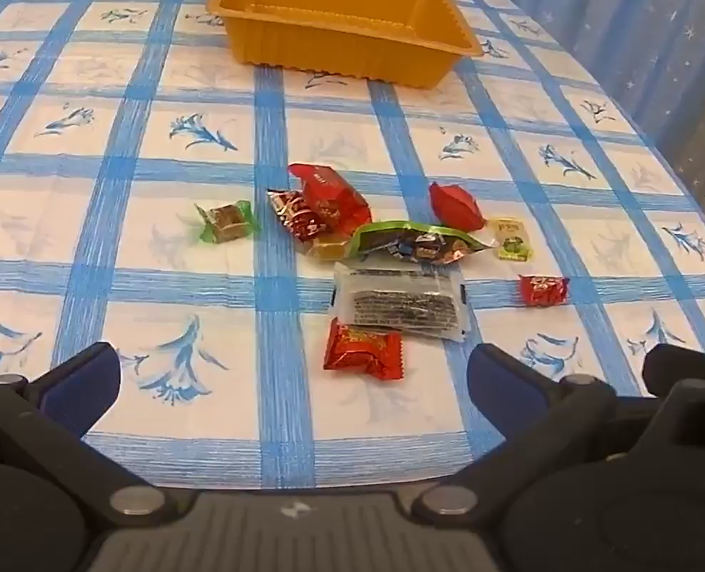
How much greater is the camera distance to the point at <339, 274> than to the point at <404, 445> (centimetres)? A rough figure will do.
5 cm.
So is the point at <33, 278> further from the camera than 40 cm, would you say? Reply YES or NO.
NO.
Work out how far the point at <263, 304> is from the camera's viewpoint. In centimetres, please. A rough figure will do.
33 cm.
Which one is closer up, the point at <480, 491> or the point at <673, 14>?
The point at <480, 491>.
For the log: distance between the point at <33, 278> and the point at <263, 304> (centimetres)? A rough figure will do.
15 cm.
